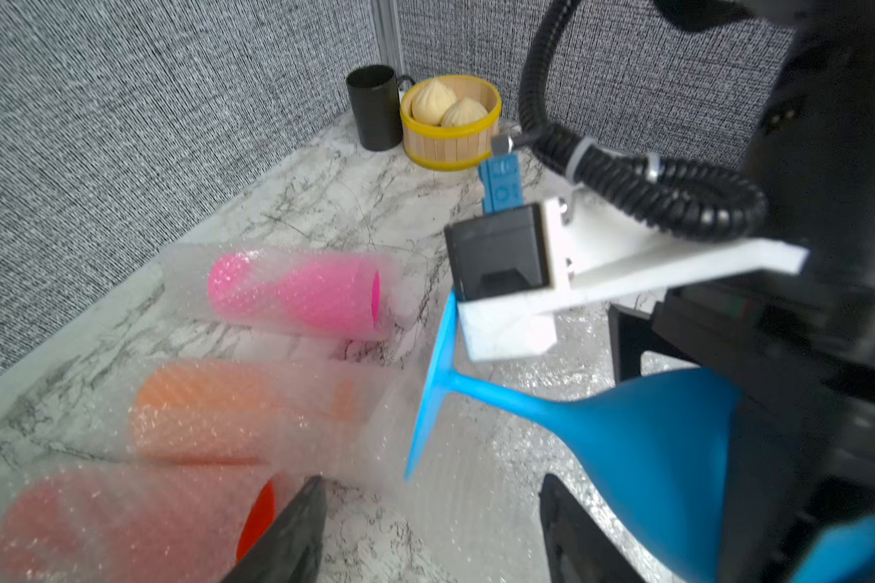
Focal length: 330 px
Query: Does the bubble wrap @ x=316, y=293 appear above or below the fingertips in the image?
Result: above
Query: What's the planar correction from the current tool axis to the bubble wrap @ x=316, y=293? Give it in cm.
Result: 10.5 cm left; 5.1 cm down
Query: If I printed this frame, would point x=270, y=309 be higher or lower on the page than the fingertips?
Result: higher
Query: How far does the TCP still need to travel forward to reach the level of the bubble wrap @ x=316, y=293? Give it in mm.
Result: roughly 232 mm
